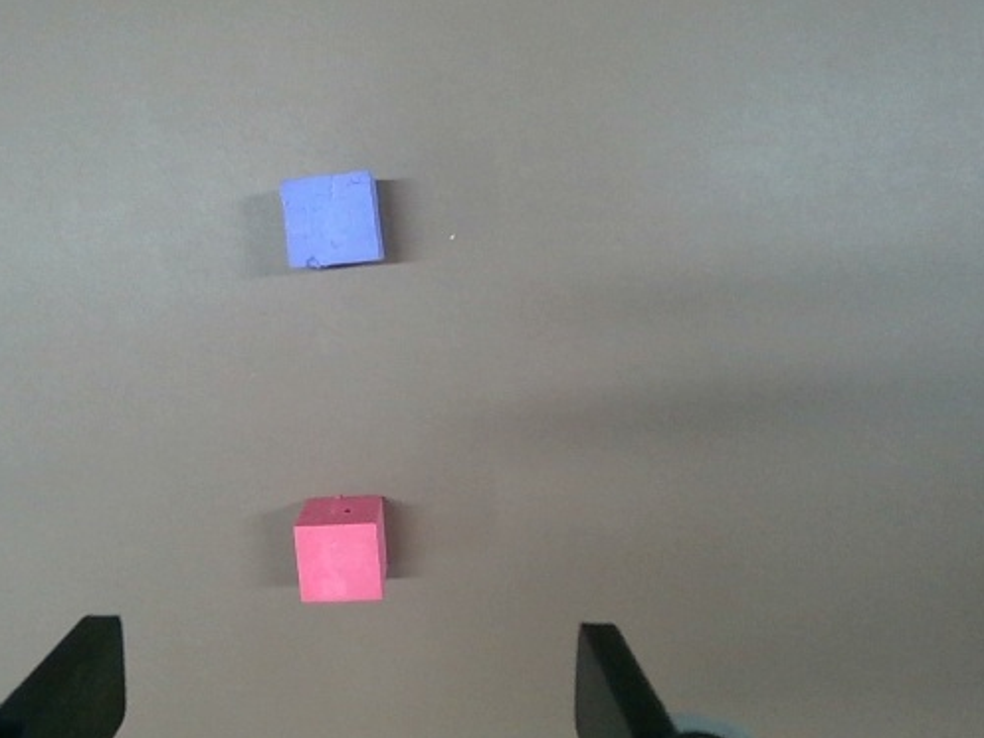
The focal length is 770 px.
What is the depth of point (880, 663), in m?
0.613
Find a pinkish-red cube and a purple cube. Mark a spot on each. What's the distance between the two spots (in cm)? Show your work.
Pinkish-red cube: at (339, 553), depth ≈ 55.1 cm
Purple cube: at (331, 220), depth ≈ 51.3 cm
Offset in the image plane ≈ 23.1 cm
Depth offset = 55.1 - 51.3 = 3.8 cm
Straight-line distance = √(offset in the image plane² + depth offset²) = √(23.1² + 3.8²) = 23.4 cm
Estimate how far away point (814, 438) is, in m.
0.584
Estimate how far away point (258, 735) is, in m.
0.644
